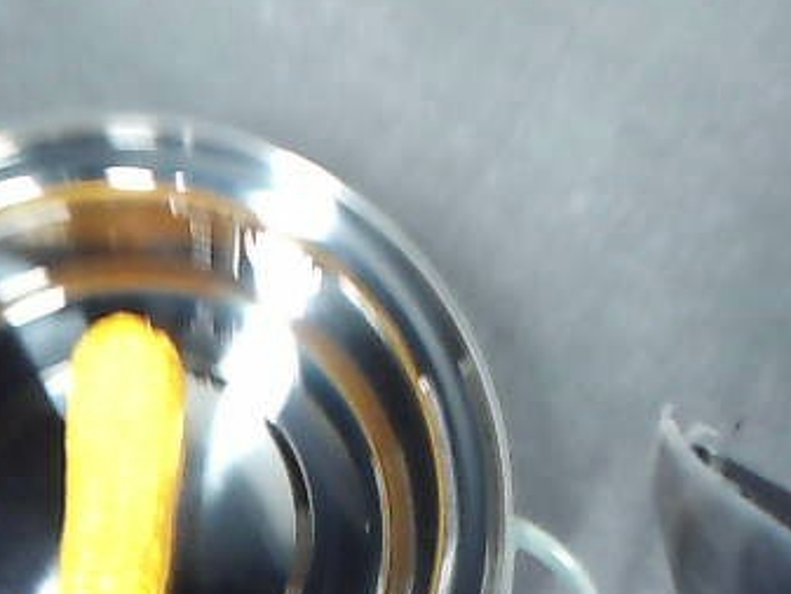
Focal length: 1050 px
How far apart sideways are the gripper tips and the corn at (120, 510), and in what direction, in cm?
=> left: 6.8 cm
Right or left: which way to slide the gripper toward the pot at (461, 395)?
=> right
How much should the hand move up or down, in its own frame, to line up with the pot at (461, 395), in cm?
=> down: 9.4 cm
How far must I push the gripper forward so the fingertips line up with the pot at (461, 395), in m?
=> 0.182 m
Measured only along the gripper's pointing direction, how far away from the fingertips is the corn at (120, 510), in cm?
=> 18.1 cm
